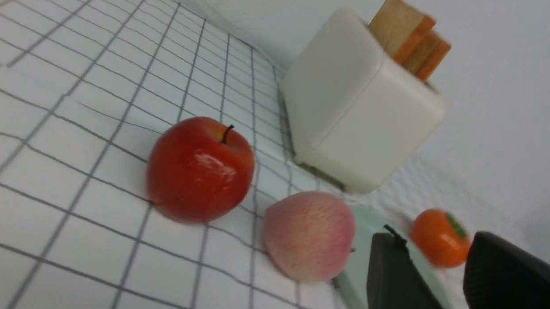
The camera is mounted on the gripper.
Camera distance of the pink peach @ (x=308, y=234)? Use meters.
Approximately 0.310 m.
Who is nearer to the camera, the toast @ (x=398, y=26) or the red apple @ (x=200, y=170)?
Closer: the red apple
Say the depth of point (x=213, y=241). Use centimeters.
I'd say 31.4 cm.
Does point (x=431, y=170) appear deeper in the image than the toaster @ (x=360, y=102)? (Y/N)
Y
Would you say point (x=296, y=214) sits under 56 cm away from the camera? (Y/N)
Y
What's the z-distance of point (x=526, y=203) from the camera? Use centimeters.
Roughly 100.2 cm.
